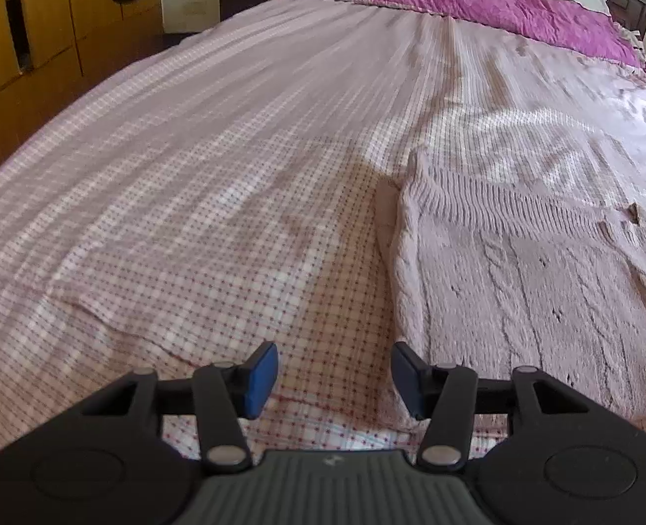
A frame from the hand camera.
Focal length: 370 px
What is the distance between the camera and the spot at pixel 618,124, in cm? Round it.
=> 58
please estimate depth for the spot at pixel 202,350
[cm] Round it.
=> 21
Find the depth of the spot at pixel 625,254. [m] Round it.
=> 0.26
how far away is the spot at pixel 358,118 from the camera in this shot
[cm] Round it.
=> 42
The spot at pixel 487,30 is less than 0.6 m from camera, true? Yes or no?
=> no
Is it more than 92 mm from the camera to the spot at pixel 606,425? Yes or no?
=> no
